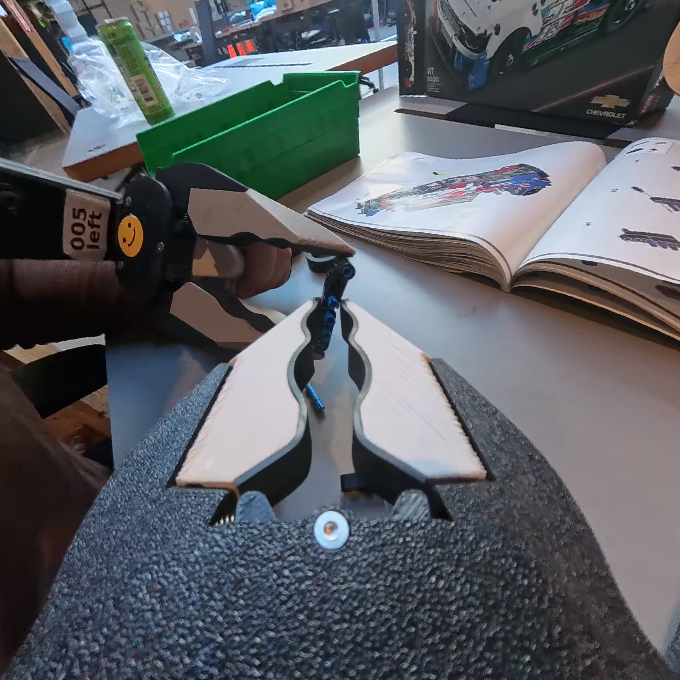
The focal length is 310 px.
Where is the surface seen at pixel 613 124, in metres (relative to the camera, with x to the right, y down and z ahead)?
(0.340, -0.270, 0.384)

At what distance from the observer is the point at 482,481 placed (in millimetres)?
65

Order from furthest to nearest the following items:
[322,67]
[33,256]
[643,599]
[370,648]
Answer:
[322,67] > [33,256] > [643,599] > [370,648]

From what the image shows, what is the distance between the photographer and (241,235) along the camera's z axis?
16.0cm

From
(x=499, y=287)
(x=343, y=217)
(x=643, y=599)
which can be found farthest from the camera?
(x=343, y=217)

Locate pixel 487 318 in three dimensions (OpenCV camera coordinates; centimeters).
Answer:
(11.2, -1.8, 23.6)

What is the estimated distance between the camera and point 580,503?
0.507 feet

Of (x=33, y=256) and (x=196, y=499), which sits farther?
(x=33, y=256)

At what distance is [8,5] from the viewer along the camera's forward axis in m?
3.162

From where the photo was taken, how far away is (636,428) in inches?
6.69

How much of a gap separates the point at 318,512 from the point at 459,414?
5.06 inches

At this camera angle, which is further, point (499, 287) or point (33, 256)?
point (499, 287)

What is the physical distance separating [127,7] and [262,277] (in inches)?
284.18

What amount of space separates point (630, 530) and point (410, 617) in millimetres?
166

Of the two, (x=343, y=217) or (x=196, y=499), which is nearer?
(x=196, y=499)

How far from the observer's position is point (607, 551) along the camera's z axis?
0.465ft

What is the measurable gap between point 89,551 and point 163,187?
0.185 metres

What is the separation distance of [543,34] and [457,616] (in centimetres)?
62.0

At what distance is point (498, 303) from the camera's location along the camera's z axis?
0.243 m

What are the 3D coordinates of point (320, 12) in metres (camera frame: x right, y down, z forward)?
(-0.164, -2.759, 2.511)

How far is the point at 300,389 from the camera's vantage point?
104 millimetres

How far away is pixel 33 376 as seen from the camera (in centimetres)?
32.8

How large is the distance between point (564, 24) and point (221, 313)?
550 millimetres
